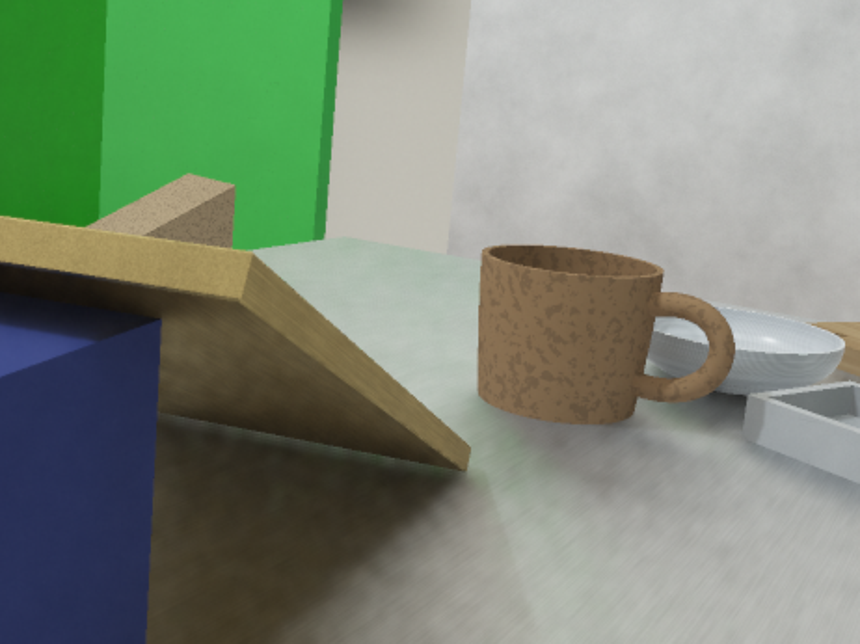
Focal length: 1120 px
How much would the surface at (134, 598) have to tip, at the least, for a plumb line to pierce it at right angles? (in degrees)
90°
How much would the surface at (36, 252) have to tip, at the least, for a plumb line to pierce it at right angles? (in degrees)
64°
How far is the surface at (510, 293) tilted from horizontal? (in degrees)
87°
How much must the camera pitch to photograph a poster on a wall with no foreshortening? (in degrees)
12°
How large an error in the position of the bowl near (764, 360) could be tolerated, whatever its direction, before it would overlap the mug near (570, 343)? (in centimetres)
2.3 centimeters
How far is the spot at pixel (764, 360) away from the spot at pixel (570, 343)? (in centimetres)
10.4 centimeters
